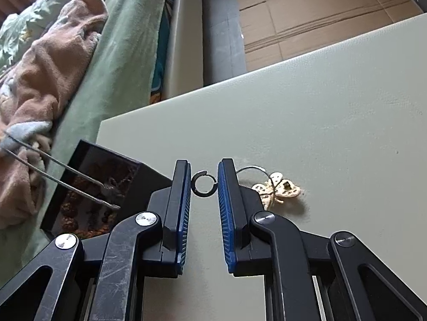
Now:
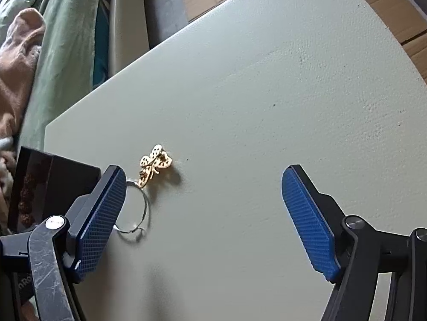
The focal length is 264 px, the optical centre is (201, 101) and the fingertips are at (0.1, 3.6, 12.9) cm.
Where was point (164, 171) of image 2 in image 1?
[287, 201]
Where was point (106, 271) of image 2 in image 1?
[171, 298]
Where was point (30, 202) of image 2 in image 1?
[77, 206]
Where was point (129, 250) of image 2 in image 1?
[207, 281]
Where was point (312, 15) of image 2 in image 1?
[425, 74]
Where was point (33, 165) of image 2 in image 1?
[90, 163]
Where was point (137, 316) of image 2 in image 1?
out of view
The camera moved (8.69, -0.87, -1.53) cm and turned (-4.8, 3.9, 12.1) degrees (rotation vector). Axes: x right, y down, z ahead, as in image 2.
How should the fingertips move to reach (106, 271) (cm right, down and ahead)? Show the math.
Match in image 1: (171, 298)
Lens distortion: too large to triangulate
Depth ~ 20.8 cm
Right of the camera ~ -9.4 cm
Down from the camera ~ 16.7 cm
From the fingertips = (right, down, depth) - fingertips = (-9.4, 16.7, 20.8) - (0.1, 3.6, 12.9) = (-9.5, 13.1, 7.9) cm
Would the fingertips close on that exact spot? no
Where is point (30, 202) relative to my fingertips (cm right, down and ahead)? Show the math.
Match in image 1: (77, 206)
Lens distortion: too large to triangulate
Depth ~ 25.4 cm
Right of the camera ~ -20.8 cm
Down from the camera ~ 12.3 cm
From the fingertips = (right, down, depth) - fingertips = (-20.8, 12.3, 25.4) - (0.1, 3.6, 12.9) = (-20.9, 8.7, 12.5) cm
Would the fingertips close on that exact spot? no
